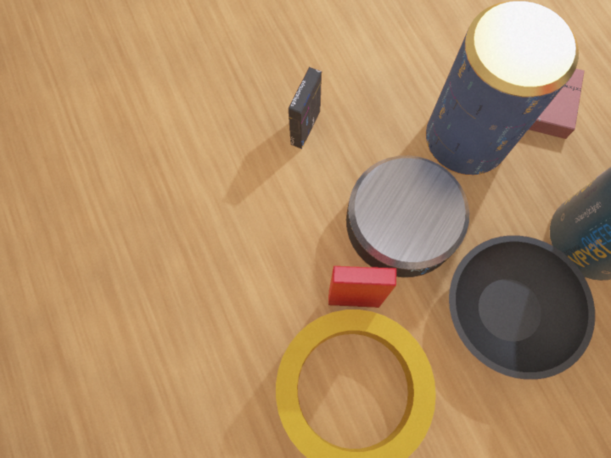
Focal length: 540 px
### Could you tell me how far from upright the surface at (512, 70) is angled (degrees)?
90

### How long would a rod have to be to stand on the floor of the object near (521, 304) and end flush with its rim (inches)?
0.9

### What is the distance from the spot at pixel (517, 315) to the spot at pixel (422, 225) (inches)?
3.8

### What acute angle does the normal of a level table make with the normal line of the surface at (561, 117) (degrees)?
0

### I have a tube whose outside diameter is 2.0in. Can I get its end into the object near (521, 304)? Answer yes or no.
Yes.

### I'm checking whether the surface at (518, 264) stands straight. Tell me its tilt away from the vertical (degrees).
49

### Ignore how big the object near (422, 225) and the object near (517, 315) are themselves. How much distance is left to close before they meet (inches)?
0.3

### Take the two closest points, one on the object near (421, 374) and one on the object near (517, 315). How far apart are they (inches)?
1.0

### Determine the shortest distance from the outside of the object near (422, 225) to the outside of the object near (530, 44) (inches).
0.6

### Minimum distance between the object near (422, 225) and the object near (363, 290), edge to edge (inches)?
0.6

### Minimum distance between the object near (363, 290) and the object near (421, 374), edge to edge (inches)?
0.2

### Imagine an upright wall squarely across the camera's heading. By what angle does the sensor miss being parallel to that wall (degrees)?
73

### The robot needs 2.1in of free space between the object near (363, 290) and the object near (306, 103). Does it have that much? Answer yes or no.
Yes.

